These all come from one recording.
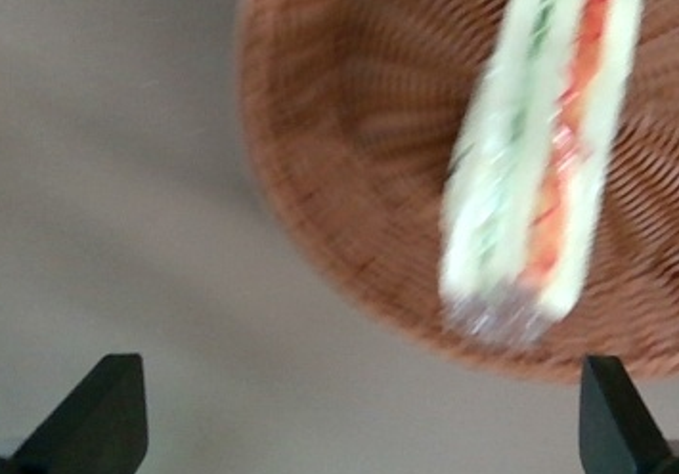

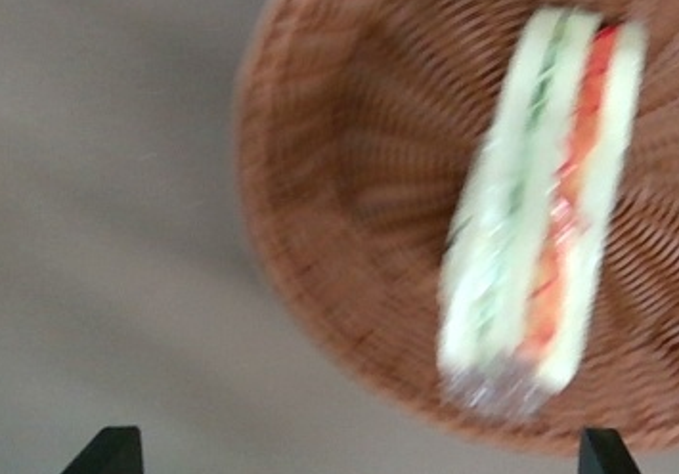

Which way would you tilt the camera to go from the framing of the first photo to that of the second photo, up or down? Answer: Up
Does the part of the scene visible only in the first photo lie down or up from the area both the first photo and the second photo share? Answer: Down
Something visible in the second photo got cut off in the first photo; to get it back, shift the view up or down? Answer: Up
